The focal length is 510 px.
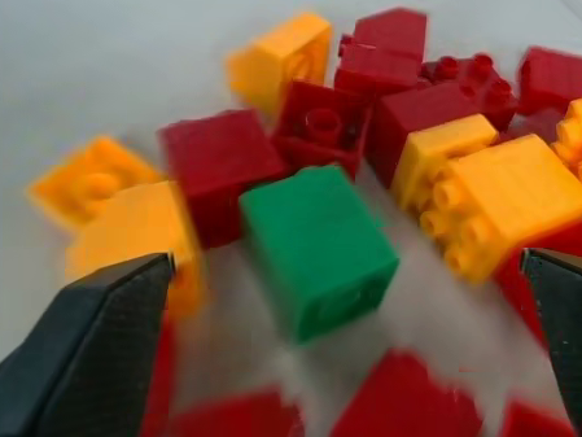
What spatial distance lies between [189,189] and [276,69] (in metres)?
0.062

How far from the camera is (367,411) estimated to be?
0.401ft

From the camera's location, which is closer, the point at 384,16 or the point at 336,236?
the point at 336,236

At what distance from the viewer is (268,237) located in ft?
0.447

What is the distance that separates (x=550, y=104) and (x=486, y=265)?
8.7 cm

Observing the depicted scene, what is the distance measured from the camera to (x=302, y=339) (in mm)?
144

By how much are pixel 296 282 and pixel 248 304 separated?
34 mm

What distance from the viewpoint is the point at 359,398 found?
12.4 cm

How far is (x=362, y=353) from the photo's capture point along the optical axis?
14.7cm

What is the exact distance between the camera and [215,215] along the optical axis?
156 millimetres

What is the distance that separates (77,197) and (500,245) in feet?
0.405

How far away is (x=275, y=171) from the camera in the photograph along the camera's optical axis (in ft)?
0.494

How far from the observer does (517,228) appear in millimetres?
137

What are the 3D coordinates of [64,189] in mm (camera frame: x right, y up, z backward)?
(-68, 8, -158)

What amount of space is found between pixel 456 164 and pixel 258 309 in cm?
7.4

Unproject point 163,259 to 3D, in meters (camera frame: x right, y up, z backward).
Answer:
(-0.025, -0.008, -0.102)

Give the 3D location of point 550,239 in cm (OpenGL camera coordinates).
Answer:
(7.6, -0.6, -14.5)

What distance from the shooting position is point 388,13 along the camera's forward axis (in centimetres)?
20.1

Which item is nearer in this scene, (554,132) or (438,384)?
(438,384)

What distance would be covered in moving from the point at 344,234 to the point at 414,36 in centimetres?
9.6
